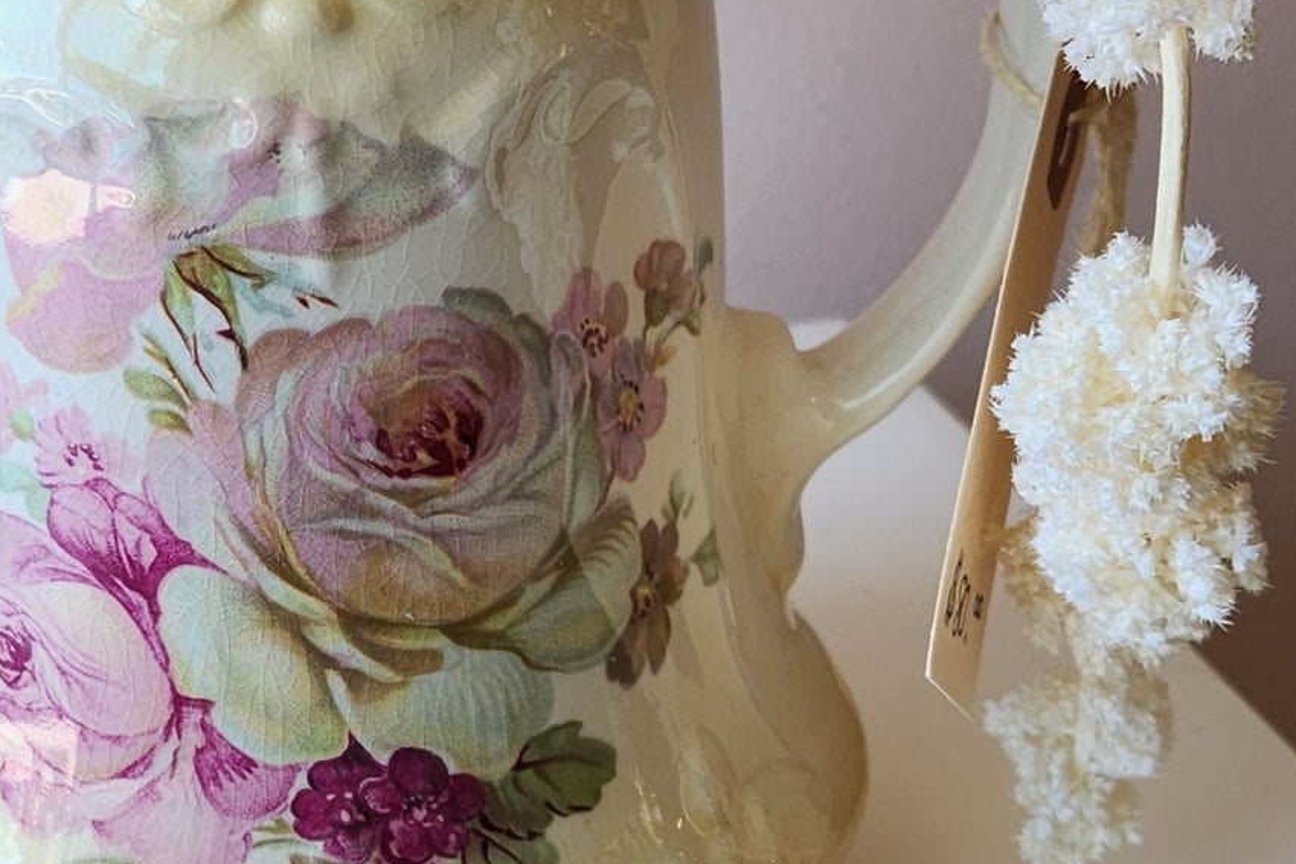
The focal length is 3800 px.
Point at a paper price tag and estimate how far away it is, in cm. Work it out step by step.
Location: (984, 427)
Edge pixels: (944, 692), (1069, 70)
Size in the image = sqrt((1069 - 944)^2 + (692 - 70)^2) = 634 px
True size ≈ 7.2 cm
Distance = focal length * true size / size in the image = 3800 * 7.2 / 634 = 43.2 cm
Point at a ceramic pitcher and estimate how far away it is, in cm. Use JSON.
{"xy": [328, 351], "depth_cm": 41.5}
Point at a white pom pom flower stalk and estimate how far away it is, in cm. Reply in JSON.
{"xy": [1124, 9], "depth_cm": 37.8}
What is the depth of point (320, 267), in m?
0.412
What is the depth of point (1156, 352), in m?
0.382
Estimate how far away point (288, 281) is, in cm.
41.3
